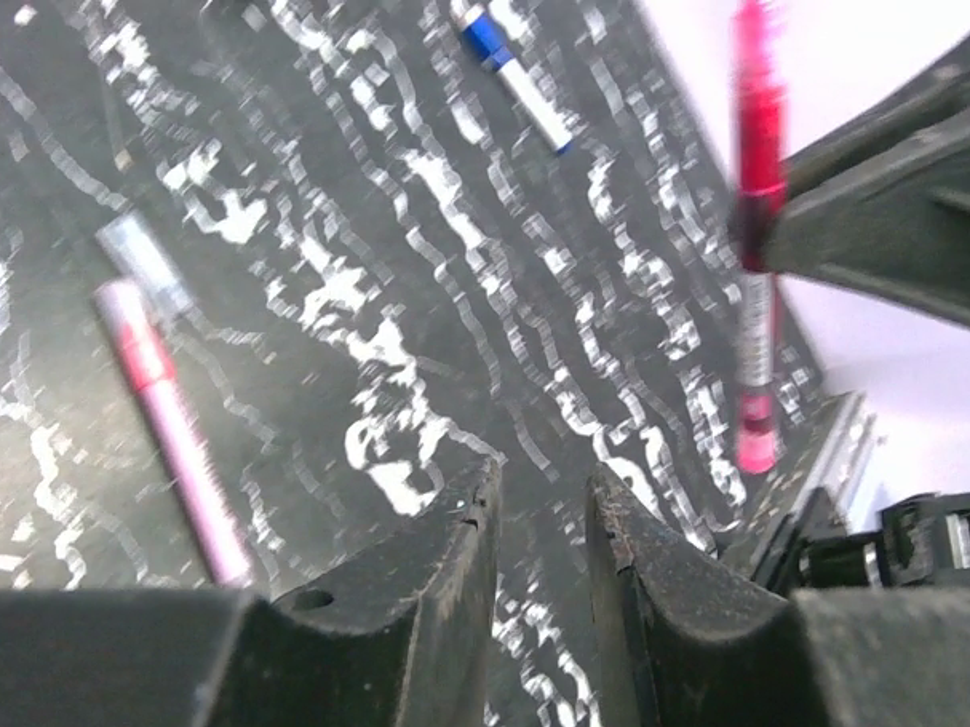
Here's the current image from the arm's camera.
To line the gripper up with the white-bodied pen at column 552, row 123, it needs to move 0.1 inches right.
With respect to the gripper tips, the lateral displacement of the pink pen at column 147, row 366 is 5.6 inches left.
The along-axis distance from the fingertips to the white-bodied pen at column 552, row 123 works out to 15.2 inches.
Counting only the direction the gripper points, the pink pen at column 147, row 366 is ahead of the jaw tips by 3.2 inches.
